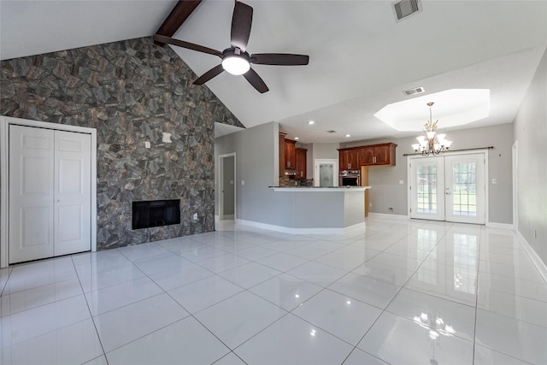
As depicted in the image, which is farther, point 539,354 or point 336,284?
point 336,284

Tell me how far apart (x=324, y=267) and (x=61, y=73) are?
502 cm

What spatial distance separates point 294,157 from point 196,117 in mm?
3386

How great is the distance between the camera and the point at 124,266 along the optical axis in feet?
10.3

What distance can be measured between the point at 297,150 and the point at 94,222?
19.8ft

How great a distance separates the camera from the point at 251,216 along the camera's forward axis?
6.18 metres

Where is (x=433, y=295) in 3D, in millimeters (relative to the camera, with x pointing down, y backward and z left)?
(1152, -2270, -1636)

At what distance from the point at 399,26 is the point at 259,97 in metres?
2.91

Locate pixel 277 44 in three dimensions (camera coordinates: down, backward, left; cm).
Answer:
(-232, -373, -6)

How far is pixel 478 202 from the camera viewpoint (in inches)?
239

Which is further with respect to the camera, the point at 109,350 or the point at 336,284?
the point at 336,284

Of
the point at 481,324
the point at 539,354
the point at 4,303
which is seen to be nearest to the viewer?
the point at 539,354

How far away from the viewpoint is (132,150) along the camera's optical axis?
14.0 ft

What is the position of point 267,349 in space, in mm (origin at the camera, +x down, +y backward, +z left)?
(1141, -1522, 44)

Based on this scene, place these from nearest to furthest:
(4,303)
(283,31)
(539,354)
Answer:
(539,354) < (4,303) < (283,31)

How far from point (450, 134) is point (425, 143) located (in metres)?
1.86

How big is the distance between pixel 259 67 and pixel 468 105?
16.7 ft

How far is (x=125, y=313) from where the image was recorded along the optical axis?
197cm

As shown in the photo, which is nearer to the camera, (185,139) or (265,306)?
(265,306)

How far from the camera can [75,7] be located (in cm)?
285

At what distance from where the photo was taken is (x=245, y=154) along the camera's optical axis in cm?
639

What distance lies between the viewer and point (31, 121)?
3.30 meters

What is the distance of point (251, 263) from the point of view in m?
3.15
